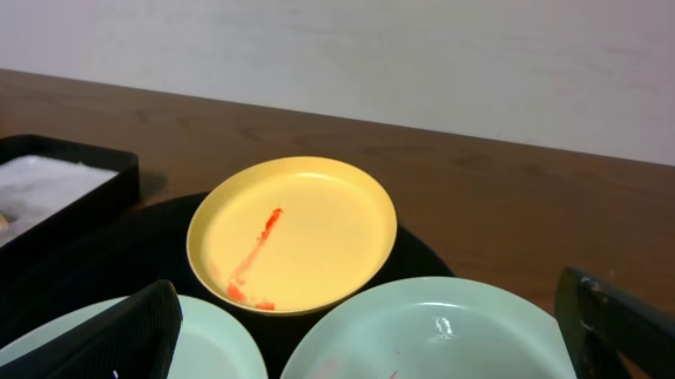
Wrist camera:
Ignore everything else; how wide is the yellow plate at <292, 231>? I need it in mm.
178mm
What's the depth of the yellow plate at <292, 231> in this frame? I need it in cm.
34.5cm
